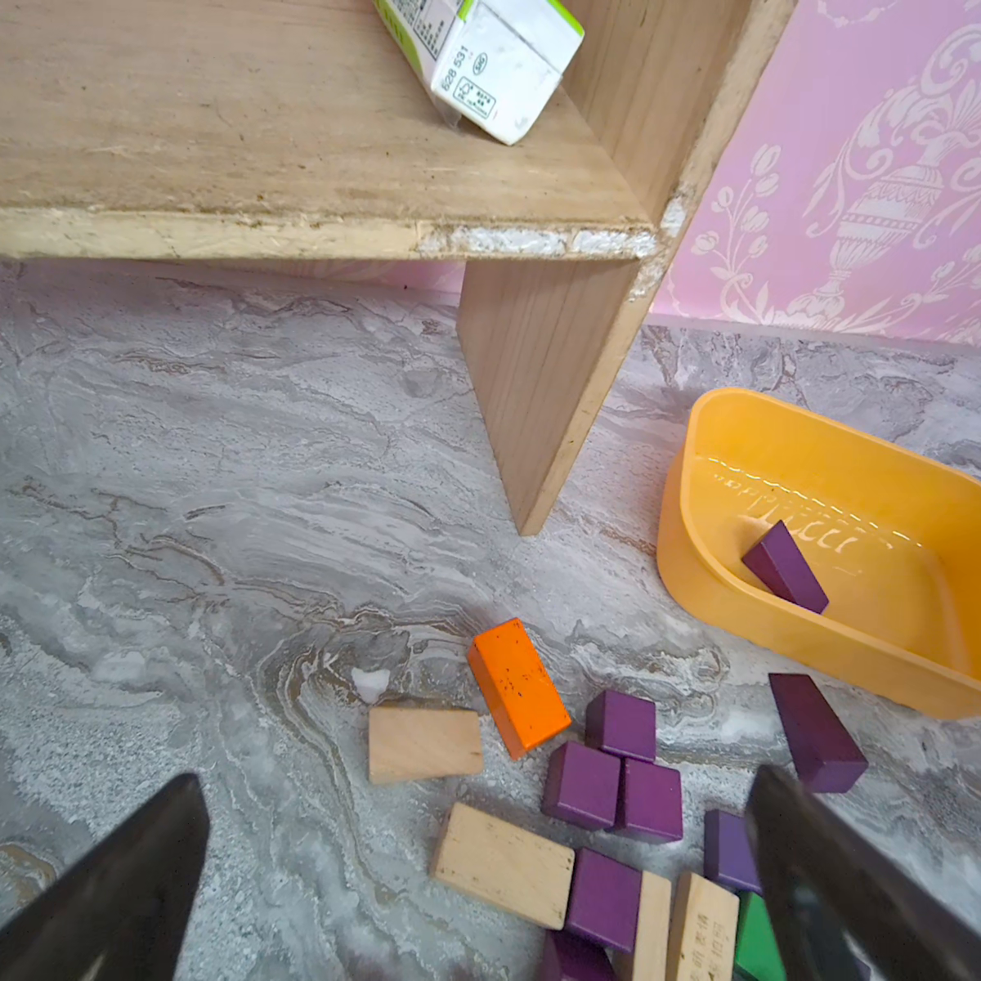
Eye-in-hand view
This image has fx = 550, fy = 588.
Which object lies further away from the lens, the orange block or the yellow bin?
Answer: The yellow bin
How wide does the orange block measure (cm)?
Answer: 3.5 cm
